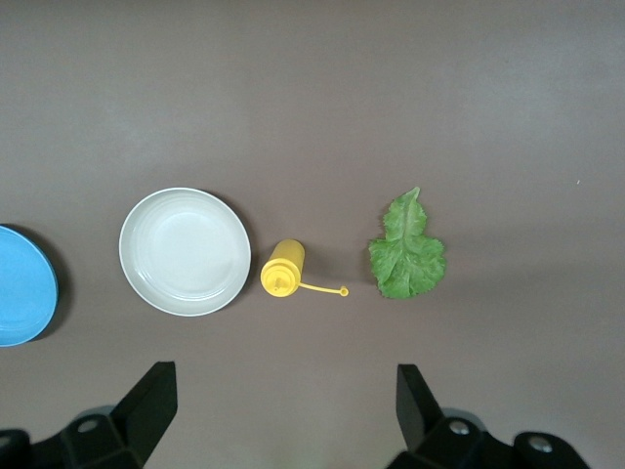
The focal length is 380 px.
Q1. If the lettuce leaf and the yellow squeeze bottle at (280, 276) were swept leftward together in the camera's view, which of the lettuce leaf or the yellow squeeze bottle at (280, 276) would be at the back, liable to be bumped from behind?
A1. the lettuce leaf

Q2. If the yellow squeeze bottle at (280, 276) tows the lettuce leaf behind it, which way is the pair heading in the image, right or left?
A2. left

